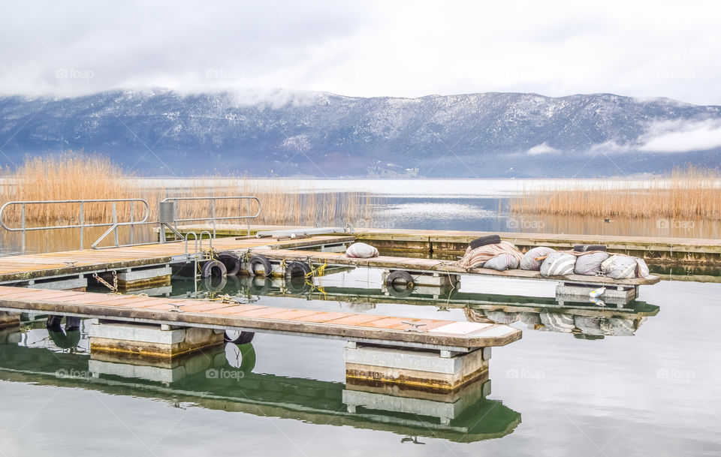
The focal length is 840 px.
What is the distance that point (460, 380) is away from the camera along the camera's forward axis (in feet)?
20.6

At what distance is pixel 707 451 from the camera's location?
520 centimetres

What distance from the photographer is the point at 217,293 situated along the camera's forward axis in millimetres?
11766

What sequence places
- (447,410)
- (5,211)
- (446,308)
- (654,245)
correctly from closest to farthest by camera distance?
1. (447,410)
2. (446,308)
3. (654,245)
4. (5,211)

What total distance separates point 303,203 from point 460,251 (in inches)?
579

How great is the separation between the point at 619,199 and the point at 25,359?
1810cm

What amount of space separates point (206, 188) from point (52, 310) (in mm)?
19205

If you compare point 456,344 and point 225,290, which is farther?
point 225,290

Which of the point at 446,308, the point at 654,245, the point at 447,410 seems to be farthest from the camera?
the point at 654,245

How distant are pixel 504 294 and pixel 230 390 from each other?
5869 mm

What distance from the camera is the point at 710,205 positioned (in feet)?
67.3

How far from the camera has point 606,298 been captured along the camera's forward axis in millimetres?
10664

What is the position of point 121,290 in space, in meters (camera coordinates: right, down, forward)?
(-3.31, 0.86, 11.65)

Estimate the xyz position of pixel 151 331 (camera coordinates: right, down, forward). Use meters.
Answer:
(-1.82, 0.90, 7.33)

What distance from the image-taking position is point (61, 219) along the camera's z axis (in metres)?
21.5

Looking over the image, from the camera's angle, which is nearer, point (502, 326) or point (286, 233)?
point (502, 326)

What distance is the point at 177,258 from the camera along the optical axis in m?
12.4

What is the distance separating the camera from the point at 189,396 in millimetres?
6516

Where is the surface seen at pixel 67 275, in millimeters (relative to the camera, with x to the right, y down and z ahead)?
(-3716, 590, 10656)

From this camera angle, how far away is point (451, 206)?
4091cm

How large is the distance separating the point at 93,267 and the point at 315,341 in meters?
4.18

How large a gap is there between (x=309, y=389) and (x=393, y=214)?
84.2ft
